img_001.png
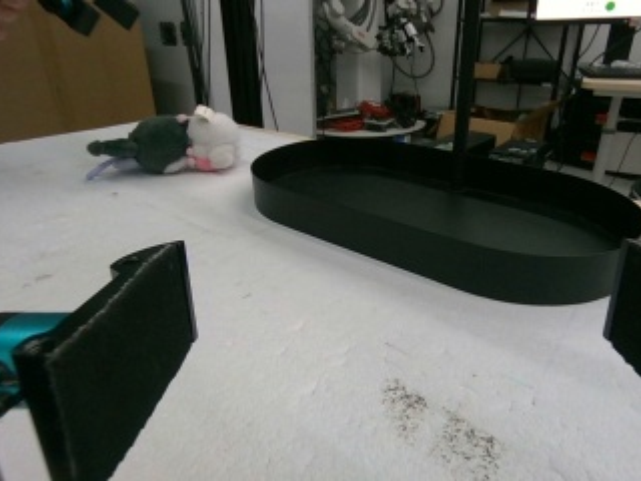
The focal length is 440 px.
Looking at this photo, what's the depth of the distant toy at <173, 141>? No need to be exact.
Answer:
Depth: 43 centimeters.
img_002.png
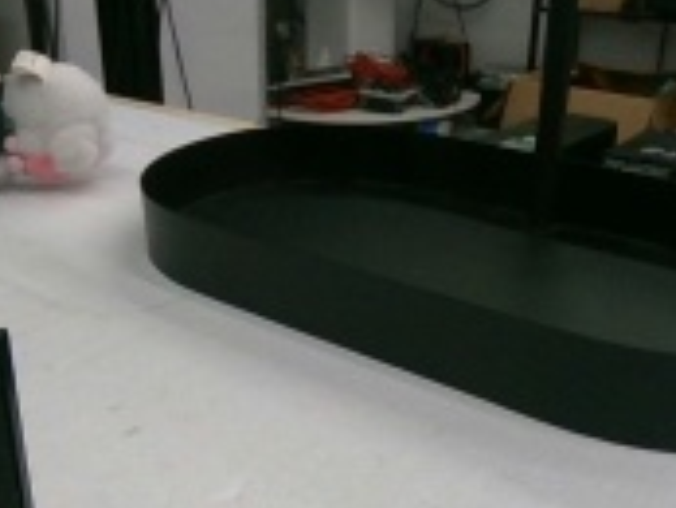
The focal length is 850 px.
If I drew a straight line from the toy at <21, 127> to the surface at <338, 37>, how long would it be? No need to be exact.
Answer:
That's roughly 279 centimeters.
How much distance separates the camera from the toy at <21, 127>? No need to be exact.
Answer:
I'd say 43 centimeters.
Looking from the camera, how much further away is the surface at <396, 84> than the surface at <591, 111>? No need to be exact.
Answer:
The surface at <396, 84> is 67 centimeters farther back.
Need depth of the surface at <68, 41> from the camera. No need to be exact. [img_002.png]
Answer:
Depth: 172 centimeters.
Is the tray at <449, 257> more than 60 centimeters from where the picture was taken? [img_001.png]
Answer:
Nope
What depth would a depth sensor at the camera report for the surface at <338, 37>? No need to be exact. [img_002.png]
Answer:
Depth: 312 centimeters.
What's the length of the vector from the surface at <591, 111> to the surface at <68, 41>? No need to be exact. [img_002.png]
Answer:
Close to 144 centimeters.
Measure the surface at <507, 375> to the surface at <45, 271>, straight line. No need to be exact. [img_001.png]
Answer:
Straight line: 27 centimeters.
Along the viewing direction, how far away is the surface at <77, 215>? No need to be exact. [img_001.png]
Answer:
I'd estimate 36 centimeters.
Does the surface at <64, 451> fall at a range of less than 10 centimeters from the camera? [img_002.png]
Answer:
Nope
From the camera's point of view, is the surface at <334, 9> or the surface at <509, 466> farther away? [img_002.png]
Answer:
The surface at <334, 9> is further.
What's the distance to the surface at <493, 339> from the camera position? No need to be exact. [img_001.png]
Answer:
Roughly 20 centimeters.
